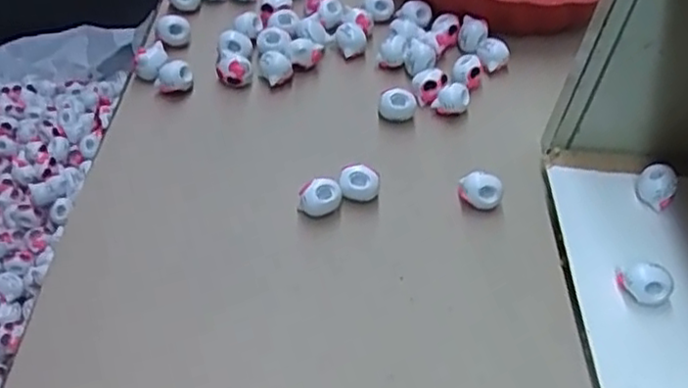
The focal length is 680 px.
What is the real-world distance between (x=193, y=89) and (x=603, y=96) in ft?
0.904

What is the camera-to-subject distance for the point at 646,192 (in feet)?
1.387

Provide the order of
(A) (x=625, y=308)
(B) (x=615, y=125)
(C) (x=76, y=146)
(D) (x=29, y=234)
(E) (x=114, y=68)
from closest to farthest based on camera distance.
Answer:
(A) (x=625, y=308)
(B) (x=615, y=125)
(D) (x=29, y=234)
(C) (x=76, y=146)
(E) (x=114, y=68)

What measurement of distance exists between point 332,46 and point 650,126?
0.232m

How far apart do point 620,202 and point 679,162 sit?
0.220ft

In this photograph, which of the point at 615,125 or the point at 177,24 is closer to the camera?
the point at 615,125

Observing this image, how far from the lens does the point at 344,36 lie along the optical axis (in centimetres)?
52.4

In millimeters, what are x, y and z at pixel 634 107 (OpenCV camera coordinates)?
(183, -55, 436)

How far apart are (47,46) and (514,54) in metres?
0.637

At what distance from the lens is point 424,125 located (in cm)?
48.7

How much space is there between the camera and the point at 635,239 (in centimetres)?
41.4

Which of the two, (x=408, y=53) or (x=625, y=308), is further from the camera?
(x=408, y=53)

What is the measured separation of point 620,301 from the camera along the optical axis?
1.248ft

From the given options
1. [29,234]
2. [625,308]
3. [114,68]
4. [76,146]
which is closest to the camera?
[625,308]

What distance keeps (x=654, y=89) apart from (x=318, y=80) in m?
0.227

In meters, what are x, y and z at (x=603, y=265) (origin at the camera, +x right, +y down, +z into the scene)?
(0.149, 0.041, 0.397)

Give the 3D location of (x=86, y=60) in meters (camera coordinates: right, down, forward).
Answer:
(-0.331, -0.172, 0.867)

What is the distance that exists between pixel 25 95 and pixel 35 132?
0.145 metres

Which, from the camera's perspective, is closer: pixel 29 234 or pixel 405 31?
pixel 405 31

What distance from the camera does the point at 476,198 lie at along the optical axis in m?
0.428

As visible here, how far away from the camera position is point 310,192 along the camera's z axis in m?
0.411

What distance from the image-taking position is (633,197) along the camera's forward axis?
0.434m

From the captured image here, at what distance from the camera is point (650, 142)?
1.492 feet
